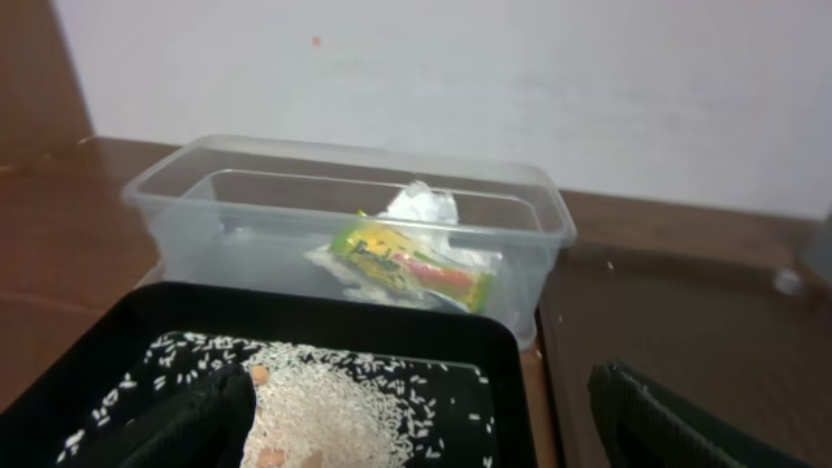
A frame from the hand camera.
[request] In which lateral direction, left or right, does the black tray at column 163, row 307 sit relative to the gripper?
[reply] left
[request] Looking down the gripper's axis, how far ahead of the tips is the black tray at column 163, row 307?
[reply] 0.182 m
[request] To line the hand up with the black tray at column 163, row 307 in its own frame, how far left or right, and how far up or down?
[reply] left by 0.188 m, down by 0.111 m
